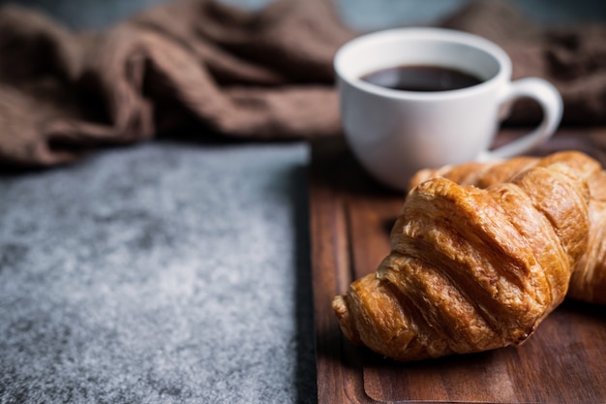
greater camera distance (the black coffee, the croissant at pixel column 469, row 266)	The black coffee
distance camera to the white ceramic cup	0.492 m
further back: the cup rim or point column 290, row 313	The cup rim
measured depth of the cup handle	0.521 m
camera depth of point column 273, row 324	0.461 m
